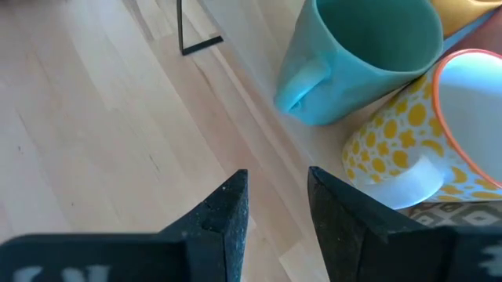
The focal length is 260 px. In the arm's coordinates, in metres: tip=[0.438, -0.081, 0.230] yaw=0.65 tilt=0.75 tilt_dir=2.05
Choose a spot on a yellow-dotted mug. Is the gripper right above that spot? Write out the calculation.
Yellow-dotted mug: at (392, 149)
Where the gripper would land: (229, 224)
Error right in the picture ≈ 0.081 m
Error up in the picture ≈ 0.031 m
Picture right, in the arm's axes = (cos(yaw), sin(yaw)) = (cos(0.65), sin(0.65)) = (0.796, 0.605)
Picture up, in the arm's axes = (-sin(yaw), cos(yaw)) = (-0.605, 0.796)
Move = error right × picture right + error up × picture up = 0.081 × (0.796, 0.605) + 0.031 × (-0.605, 0.796) = (0.046, 0.074) m
Goal = tip + move = (0.438, -0.081) + (0.046, 0.074) = (0.484, -0.007) m
Length of the move = √(0.046² + 0.074²) = 0.087 m
Lined up (within 0.02 m)? 0.087 ≥ 0.02, so no
